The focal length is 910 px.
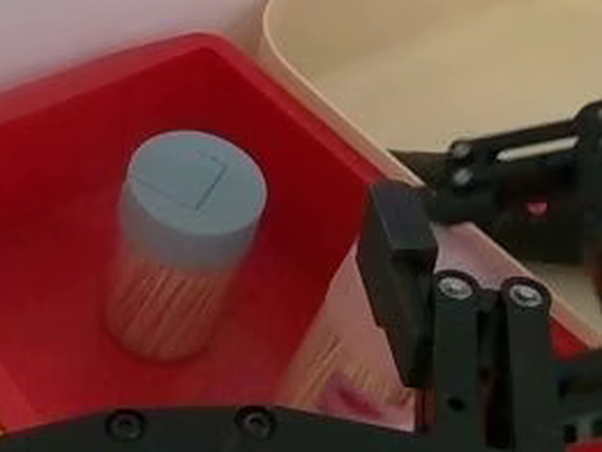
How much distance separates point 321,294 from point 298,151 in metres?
0.07

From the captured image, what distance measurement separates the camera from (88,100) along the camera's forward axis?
36.9cm

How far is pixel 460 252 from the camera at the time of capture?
1.028 ft

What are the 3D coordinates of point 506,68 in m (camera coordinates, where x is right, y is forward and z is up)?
(0.127, 0.592, 0.100)

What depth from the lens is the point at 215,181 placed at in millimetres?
325

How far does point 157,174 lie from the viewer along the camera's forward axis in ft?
1.05

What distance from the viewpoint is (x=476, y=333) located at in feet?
0.53

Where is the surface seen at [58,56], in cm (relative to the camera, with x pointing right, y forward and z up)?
(-10.1, 36.7, 7.1)

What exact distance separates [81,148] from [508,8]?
1.151ft

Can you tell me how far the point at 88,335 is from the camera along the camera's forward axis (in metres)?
0.36

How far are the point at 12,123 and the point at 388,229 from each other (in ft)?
0.71

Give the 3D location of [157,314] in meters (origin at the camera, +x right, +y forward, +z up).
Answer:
(-0.054, 0.343, -0.033)

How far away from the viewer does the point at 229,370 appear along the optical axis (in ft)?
1.24

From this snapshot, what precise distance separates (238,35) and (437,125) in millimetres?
141

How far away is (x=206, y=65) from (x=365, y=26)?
0.14m

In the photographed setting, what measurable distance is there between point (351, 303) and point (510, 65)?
1.145ft

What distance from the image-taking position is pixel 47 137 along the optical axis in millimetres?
364

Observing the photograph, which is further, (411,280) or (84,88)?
(84,88)

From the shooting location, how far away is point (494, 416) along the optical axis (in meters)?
0.15
